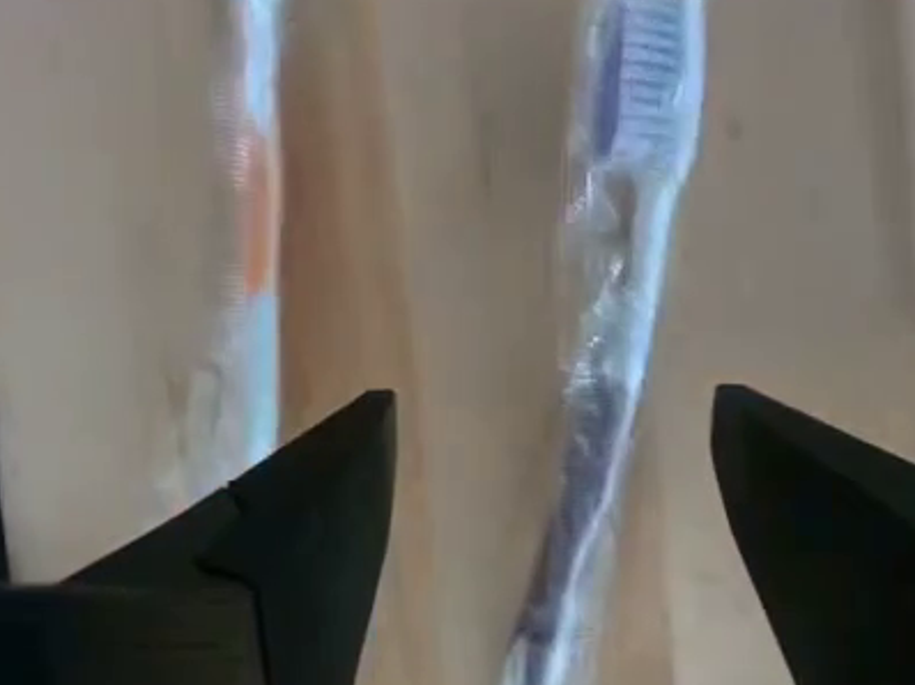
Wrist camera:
If the robot must leave behind whichever item appears nearer the top of the photo, which of the orange-and-white wrapped toothbrush near <247, 166> or the purple wrapped toothbrush near <605, 286> does it take?
The purple wrapped toothbrush

If the image is rotated 180 degrees, which side of the orange-and-white wrapped toothbrush near <247, 166> does the purple wrapped toothbrush near <605, 286> end up on: left or right?
Left

From the camera's viewpoint, on which side of the purple wrapped toothbrush near <605, 286> is the orange-and-white wrapped toothbrush near <247, 166> located: right or left?
Left

